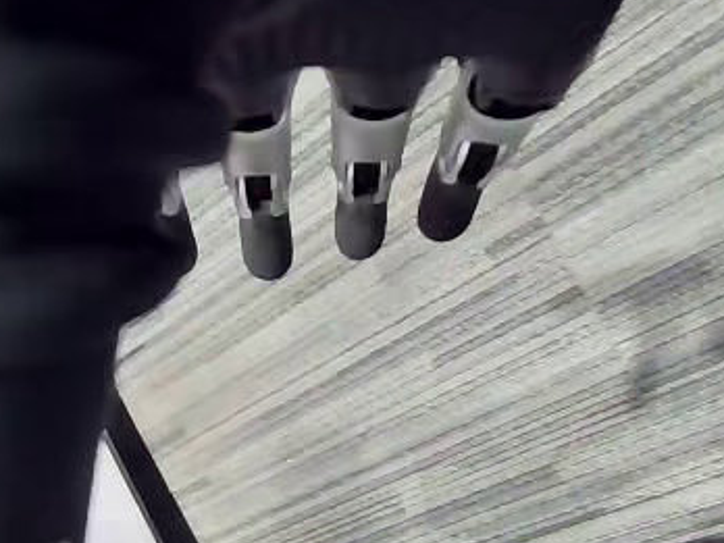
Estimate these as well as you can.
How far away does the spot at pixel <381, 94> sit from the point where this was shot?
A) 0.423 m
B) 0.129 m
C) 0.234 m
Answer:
B) 0.129 m
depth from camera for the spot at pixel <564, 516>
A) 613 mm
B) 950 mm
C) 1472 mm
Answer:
A) 613 mm
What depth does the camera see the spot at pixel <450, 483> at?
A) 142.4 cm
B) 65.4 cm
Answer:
B) 65.4 cm
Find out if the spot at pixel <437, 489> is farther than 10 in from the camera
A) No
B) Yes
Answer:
B) Yes
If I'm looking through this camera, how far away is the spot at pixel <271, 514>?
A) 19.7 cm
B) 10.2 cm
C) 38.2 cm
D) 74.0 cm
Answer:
D) 74.0 cm
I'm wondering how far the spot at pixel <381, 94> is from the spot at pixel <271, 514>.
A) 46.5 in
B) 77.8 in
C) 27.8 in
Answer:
C) 27.8 in
